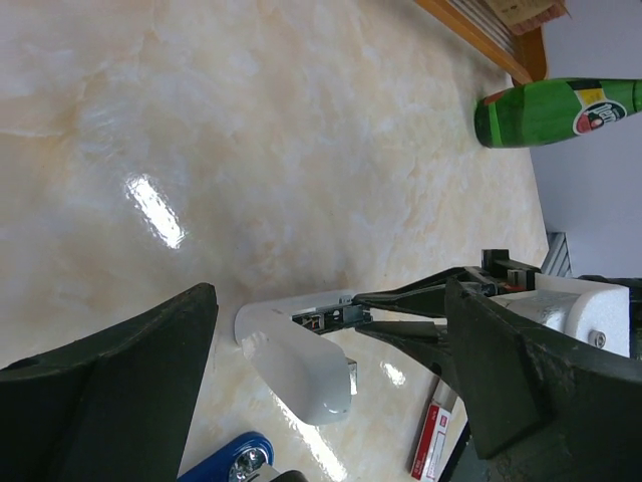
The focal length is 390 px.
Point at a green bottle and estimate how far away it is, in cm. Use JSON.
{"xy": [543, 112], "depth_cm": 40.3}
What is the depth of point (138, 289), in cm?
19.9
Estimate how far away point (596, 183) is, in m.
0.620
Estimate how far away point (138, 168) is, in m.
0.198
